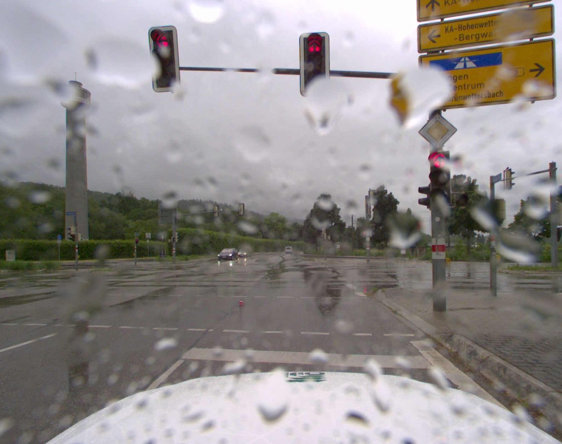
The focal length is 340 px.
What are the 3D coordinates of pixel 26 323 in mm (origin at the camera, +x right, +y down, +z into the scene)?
(-5173, 2049, 7080)

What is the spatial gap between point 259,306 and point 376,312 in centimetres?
288

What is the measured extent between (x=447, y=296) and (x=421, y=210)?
10.6 ft

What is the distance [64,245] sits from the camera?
149 ft

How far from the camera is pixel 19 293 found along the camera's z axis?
12.2 meters

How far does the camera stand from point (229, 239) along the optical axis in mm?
65051

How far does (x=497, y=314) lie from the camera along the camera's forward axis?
22.3 ft

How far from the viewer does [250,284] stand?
13615 mm

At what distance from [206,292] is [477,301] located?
7.90m

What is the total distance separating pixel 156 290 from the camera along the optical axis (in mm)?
11964

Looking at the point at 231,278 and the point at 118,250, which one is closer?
the point at 231,278

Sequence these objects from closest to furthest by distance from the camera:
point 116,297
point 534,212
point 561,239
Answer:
point 116,297 < point 561,239 < point 534,212

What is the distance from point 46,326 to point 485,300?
10024 millimetres

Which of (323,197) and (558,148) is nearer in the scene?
(558,148)

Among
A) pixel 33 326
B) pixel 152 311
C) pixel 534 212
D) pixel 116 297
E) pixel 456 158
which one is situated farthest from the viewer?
pixel 534 212

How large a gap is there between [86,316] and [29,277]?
23.3 meters

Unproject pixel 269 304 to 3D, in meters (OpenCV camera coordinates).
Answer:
(-0.29, 2.06, 8.55)

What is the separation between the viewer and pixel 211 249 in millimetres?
54284

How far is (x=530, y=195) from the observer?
50097 millimetres

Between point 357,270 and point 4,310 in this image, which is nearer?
point 4,310

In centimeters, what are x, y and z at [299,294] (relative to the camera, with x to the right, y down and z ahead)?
(57, 217, 1023)

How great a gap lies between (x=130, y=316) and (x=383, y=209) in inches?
1612

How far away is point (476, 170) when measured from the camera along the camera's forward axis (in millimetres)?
7419
